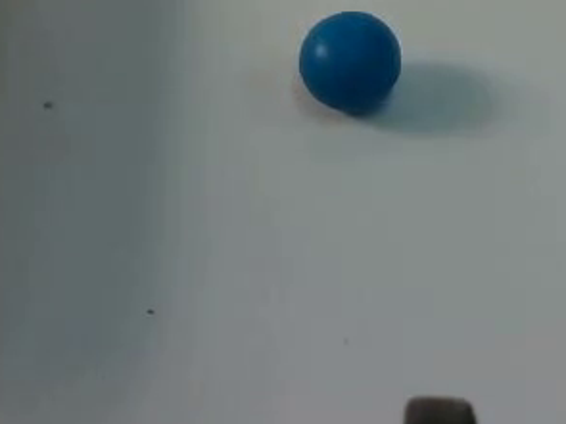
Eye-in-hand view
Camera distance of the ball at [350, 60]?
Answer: Approximately 0.487 meters
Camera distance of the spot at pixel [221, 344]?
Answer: Approximately 0.446 meters
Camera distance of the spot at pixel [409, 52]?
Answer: Approximately 0.539 meters
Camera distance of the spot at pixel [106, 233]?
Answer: Approximately 0.480 meters
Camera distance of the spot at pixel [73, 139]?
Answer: Approximately 0.513 meters
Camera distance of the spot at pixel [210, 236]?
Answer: Approximately 0.478 meters
